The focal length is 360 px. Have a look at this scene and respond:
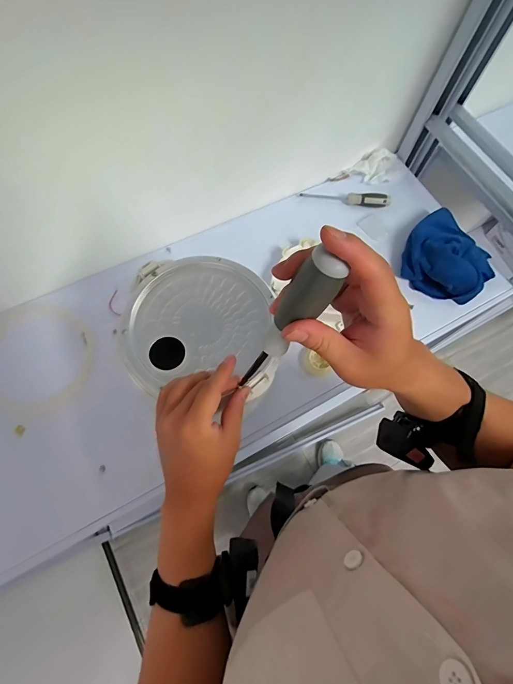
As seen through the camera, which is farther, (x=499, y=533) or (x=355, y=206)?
(x=355, y=206)

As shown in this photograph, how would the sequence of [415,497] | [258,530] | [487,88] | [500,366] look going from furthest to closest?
[500,366]
[487,88]
[258,530]
[415,497]

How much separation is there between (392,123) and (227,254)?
1.546 feet

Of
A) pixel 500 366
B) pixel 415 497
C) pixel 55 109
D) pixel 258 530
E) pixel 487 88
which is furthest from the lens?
pixel 500 366

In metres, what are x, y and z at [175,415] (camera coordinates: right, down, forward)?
(-0.078, 0.071, 0.346)

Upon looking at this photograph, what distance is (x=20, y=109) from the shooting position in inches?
26.16

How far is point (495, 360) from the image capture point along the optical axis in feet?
6.387

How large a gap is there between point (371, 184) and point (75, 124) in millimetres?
623

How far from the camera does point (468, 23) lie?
0.606 m

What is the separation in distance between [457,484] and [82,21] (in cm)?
90.8

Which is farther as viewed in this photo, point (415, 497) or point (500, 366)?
point (500, 366)

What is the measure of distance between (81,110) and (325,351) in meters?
0.744

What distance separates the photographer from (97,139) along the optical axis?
726 mm

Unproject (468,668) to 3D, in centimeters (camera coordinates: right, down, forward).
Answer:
(10.0, 15.5, 16.9)

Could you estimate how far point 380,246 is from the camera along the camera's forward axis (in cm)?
74.1

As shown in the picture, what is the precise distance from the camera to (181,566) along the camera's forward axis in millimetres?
333

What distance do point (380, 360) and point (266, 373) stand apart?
0.593 ft

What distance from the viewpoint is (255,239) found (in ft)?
2.439

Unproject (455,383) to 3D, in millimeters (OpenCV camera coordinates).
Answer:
(184, 38, 330)

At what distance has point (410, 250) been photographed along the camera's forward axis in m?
0.697

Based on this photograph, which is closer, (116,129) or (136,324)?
(136,324)

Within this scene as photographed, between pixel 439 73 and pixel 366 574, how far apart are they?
853 millimetres

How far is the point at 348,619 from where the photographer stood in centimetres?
23.2
